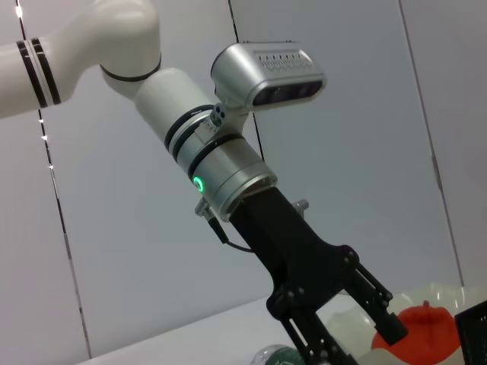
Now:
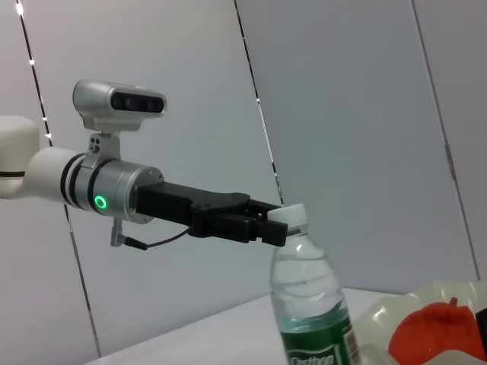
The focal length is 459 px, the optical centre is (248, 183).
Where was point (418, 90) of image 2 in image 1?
[407, 102]
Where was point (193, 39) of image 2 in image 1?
[190, 47]
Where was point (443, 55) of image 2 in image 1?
[431, 69]
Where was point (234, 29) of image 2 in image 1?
[230, 38]
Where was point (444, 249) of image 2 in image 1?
[429, 255]
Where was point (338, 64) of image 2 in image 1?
[330, 75]
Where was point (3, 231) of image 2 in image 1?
out of view
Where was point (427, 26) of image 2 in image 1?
[416, 41]
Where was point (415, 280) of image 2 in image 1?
[401, 286]
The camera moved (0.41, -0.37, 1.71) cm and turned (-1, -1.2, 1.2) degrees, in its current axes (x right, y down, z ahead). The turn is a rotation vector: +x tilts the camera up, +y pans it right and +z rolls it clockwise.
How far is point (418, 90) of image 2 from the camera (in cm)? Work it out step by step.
Match in image 1: (407, 102)
Lens distortion: small
Without the rotation = (407, 102) rotated by (1, 1.2, -1.2) degrees = (417, 90)
Disparity in x = 417 - 418 = -1 px, too small to triangulate
Estimated depth ≈ 60.9 cm
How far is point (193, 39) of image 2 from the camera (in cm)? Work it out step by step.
Match in image 1: (190, 47)
Lens distortion: small
Without the rotation = (190, 47) rotated by (1, 1.2, -1.2) degrees = (197, 40)
Disparity in x = 197 - 193 = 4 px, too small to triangulate
Estimated depth ≈ 88.9 cm
